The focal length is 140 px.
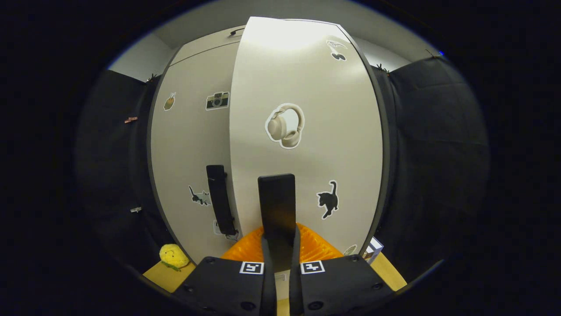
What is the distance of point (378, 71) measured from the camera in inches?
8.38

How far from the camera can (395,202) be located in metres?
0.227

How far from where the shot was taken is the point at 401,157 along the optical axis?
0.715 feet

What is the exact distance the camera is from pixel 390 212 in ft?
0.768

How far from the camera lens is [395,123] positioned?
225mm

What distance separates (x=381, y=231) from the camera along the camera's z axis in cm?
24.3

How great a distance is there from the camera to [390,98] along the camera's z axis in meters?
0.218

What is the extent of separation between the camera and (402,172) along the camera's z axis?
216 mm

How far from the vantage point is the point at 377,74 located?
0.213 meters
